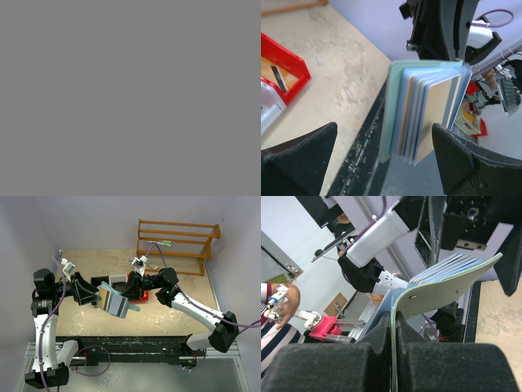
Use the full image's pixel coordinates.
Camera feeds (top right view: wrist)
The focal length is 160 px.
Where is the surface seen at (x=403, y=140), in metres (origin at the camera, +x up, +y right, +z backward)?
(-0.038, 0.009, -0.146)

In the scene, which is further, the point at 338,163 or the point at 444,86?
the point at 338,163

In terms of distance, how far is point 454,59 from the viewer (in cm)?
18.7

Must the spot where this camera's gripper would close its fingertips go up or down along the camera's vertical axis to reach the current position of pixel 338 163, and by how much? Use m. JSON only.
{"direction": "down", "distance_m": 0.159}

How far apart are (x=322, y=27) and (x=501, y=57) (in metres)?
0.819

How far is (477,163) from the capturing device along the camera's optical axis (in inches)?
2.86

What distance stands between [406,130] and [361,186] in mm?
401

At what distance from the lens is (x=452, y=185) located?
0.321 ft

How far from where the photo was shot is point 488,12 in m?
0.669

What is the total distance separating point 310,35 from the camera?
1.979 feet

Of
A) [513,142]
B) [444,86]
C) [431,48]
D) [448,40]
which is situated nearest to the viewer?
[444,86]

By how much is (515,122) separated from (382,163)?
9.490ft

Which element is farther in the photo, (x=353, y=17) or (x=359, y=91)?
(x=353, y=17)

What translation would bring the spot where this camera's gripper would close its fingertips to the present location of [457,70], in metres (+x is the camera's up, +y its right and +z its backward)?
(0.056, 0.075, -0.017)

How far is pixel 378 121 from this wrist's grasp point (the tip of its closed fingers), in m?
0.479

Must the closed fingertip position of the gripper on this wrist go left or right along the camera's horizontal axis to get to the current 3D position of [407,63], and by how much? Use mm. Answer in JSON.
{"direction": "right", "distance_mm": 19}

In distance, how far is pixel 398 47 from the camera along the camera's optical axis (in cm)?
87.7

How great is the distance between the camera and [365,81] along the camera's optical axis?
0.683 metres

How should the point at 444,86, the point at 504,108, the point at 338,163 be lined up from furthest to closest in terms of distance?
the point at 504,108, the point at 338,163, the point at 444,86

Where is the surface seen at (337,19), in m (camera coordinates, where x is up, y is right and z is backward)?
(0.385, -0.269, -0.758)

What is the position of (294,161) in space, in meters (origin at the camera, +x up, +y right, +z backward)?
(-0.033, -0.052, -0.082)

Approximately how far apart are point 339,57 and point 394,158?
453 millimetres

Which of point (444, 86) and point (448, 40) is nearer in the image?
point (444, 86)

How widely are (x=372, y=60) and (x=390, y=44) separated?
17.2cm

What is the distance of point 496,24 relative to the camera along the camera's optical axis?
2.284ft

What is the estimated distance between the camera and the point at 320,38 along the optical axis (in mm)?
632

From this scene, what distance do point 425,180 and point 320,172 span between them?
23.64 inches
